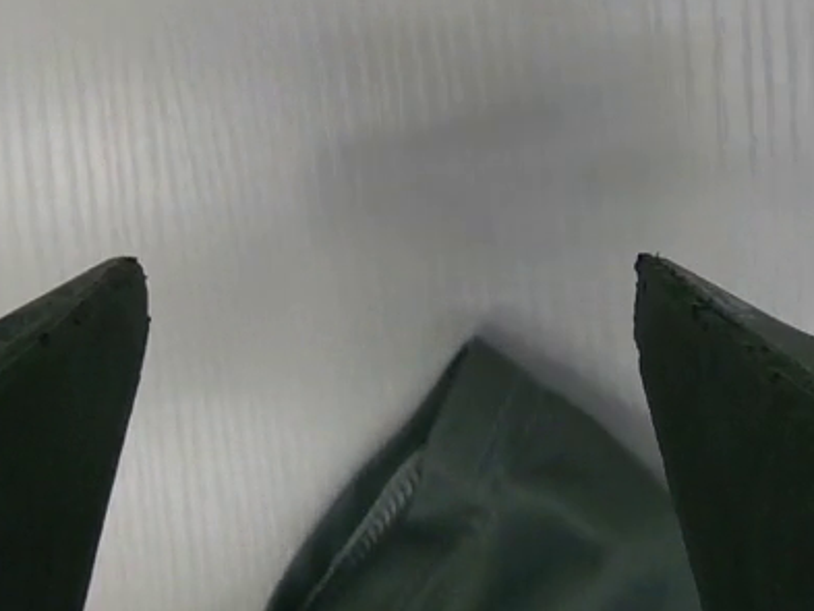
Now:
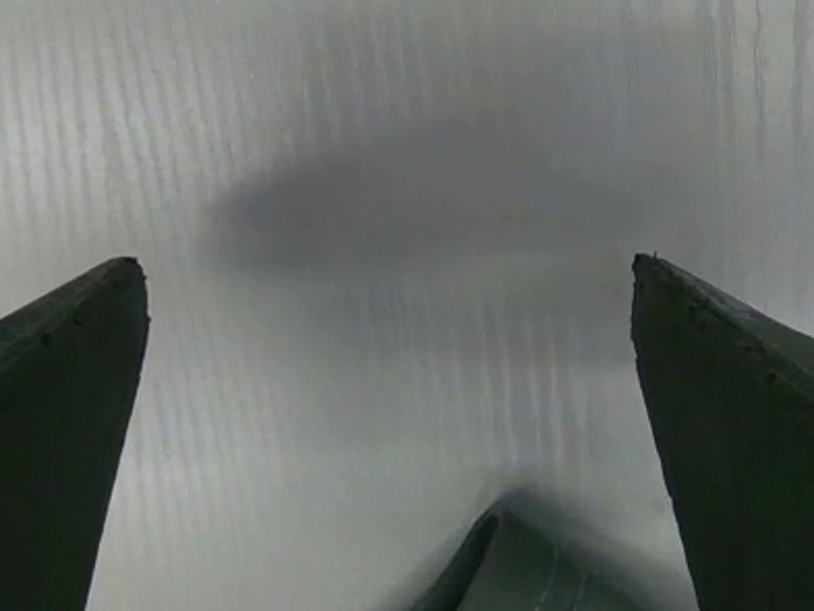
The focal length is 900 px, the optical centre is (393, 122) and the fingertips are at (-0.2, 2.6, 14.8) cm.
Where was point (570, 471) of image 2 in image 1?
[535, 306]
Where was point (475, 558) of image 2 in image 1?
[447, 381]
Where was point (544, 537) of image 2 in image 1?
[506, 357]
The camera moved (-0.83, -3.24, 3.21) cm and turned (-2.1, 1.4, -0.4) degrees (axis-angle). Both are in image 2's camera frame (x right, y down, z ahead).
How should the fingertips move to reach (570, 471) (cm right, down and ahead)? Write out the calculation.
Match in image 1: (535, 306)
Lens distortion: small
Corrected for the turn = (535, 306) rotated by (2.1, -1.4, 0.4) degrees = (510, 272)
Disparity in y = 272 - 471 = -199 px
Pixels from centre = 272 - 122 = 150 px
Depth = (focal length * move down - pixels from centre * move ahead) / disparity = (900 * (-3.24) - 150 * 3.21) / (-199) = (-2916 - 481.5) / (-199) = -3397.5 / (-199) = 17.1 cm
Right of the camera = (x - centre x) * depth / focal length = (570 - 393) * 17.1 / 900 = 3.4 cm
Down from the camera = (y - centre y) * depth / focal length = (471 - 122) * 17.1 / 900 = 6.6 cm
Offset = (right, down, depth) - fingertips = (3.4, 6.6, 17.1) - (-0.2, 2.6, 14.8) = (3.6, 4.0, 2.3) cm
Is that point where the fingertips would close? no
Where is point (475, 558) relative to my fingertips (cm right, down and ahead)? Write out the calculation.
Match in image 1: (447, 381)
Lens distortion: small
Corrected for the turn = (447, 381) rotated by (2.1, -1.4, 0.4) degrees = (423, 346)
Disparity in y = 346 - 558 = -212 px
Pixels from centre = 346 - 122 = 224 px
Depth = (focal length * move down - pixels from centre * move ahead) / disparity = (900 * (-3.24) - 224 * 3.21) / (-212) = (-2916 - 719.04) / (-212) = -3635.04 / (-212) = 17.1 cm
Right of the camera = (x - centre x) * depth / focal length = (475 - 393) * 17.1 / 900 = 1.6 cm
Down from the camera = (y - centre y) * depth / focal length = (558 - 122) * 17.1 / 900 = 8.3 cm
Offset = (right, down, depth) - fingertips = (1.6, 8.3, 17.1) - (-0.2, 2.6, 14.8) = (1.8, 5.7, 2.3) cm
Is that point where the fingertips would close? no
